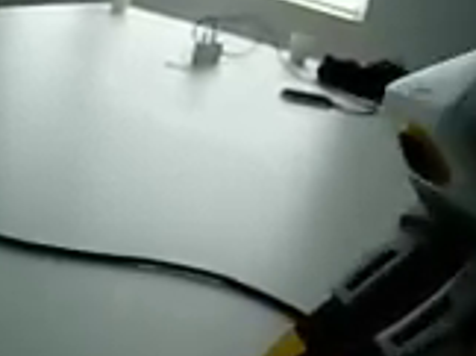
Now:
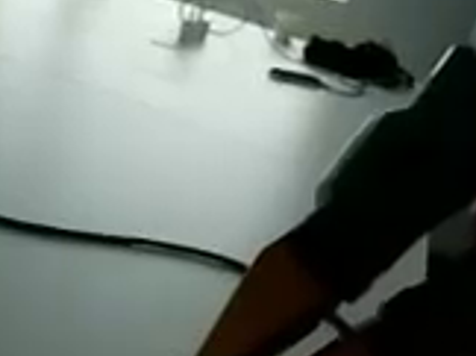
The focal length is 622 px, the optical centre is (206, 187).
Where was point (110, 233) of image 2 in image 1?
[115, 252]
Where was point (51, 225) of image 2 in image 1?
[57, 244]
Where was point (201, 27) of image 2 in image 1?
[214, 49]
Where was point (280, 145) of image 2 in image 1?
[291, 164]
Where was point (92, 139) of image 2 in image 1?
[102, 161]
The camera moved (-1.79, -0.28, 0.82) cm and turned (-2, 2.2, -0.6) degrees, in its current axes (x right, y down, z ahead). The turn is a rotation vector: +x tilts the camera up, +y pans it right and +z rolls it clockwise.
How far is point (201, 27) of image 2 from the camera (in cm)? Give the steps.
In image 1: (214, 49)
Lens distortion: small
Without the rotation = (214, 49) rotated by (2, -2.2, 0.6) degrees = (192, 26)
Disparity in x = 192 - 201 = -9 px, too small to triangulate
Estimated depth ~ 152.8 cm
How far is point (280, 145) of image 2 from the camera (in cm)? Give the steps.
In image 1: (291, 164)
Lens distortion: small
Without the rotation = (291, 164) rotated by (2, -2.2, 0.6) degrees = (267, 143)
Disparity in x = 267 - 280 = -13 px
Pixels from centre = 267 - 206 = 61 px
Depth = (focal length * move right - pixels from centre * move ahead) / disparity = (622 * (-1.79) - 61 * 0.82) / (-13) = (-1113.38 - 50.02) / (-13) = -1163.4 / (-13) = 89.5 cm
